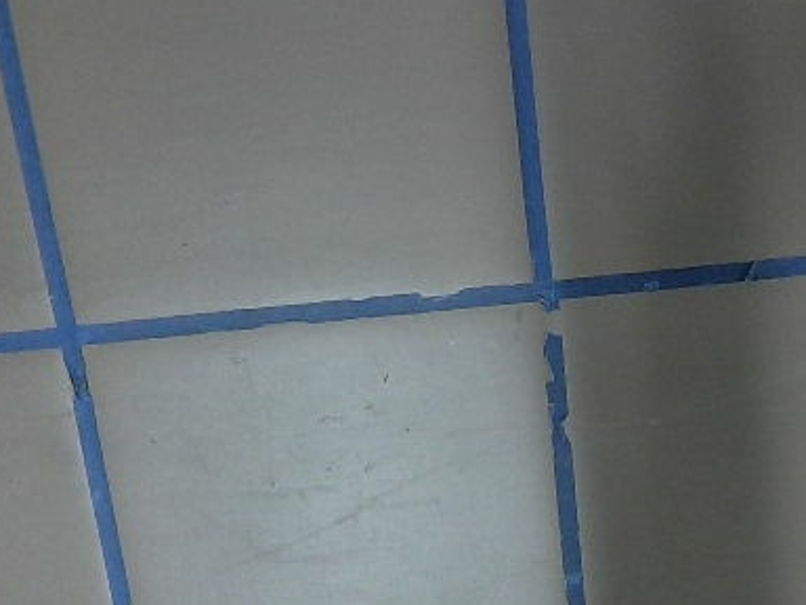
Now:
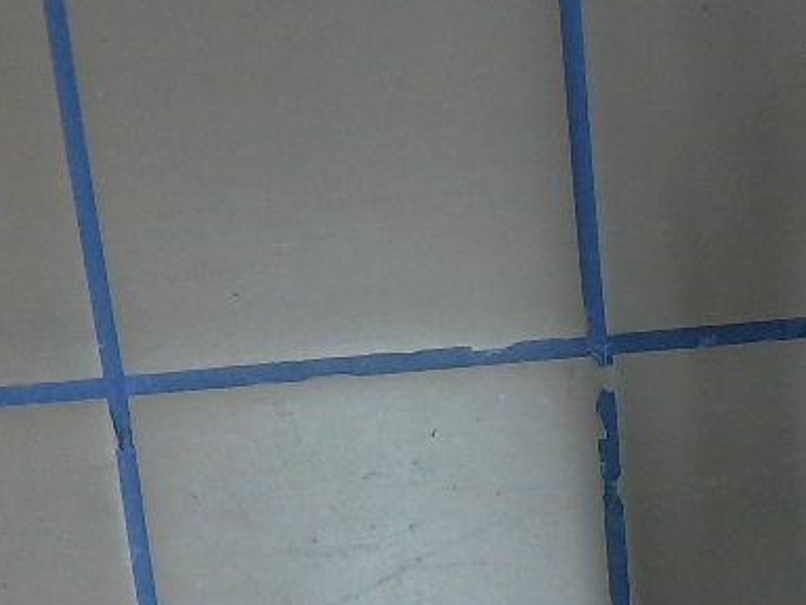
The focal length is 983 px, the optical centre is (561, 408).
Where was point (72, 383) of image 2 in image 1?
[24, 333]
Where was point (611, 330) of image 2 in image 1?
[557, 276]
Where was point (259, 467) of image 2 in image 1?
[215, 413]
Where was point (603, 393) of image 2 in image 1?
[550, 337]
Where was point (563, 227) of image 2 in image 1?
[508, 175]
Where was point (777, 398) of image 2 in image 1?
[718, 339]
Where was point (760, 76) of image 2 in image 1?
[700, 24]
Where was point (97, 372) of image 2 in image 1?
[49, 323]
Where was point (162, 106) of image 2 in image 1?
[103, 54]
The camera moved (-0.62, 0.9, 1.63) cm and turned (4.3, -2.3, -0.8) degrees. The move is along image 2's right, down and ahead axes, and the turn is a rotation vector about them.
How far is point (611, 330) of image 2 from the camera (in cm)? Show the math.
In image 1: (557, 276)
Lens distortion: small
Corrected for the turn = (557, 276) rotated by (-4.3, 2.3, 0.8) degrees = (598, 351)
Disparity in y = 351 - 330 = 21 px
Pixels from centre = 351 - 408 = -57 px
Depth = (focal length * move down - pixels from centre * move ahead) / disparity = (983 * 0.9 - (-57) * 1.63) / 21 = (884.7 - (-92.91)) / 21 = 977.61 / 21 = 46.6 cm
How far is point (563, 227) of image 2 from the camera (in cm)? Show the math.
In image 1: (508, 175)
Lens distortion: small
Corrected for the turn = (508, 175) rotated by (-4.3, 2.3, 0.8) degrees = (551, 252)
Disparity in y = 252 - 227 = 25 px
Pixels from centre = 252 - 408 = -156 px
Depth = (focal length * move down - pixels from centre * move ahead) / disparity = (983 * 0.9 - (-156) * 1.63) / 25 = (884.7 - (-254.28)) / 25 = 1138.98 / 25 = 45.6 cm
